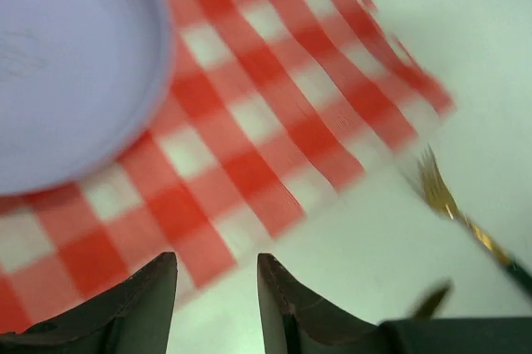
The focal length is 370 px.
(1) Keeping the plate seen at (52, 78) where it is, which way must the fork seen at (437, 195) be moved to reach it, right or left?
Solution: left
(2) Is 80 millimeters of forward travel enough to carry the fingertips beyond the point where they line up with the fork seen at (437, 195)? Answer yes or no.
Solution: No.
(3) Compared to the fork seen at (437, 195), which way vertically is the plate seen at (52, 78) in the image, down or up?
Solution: up
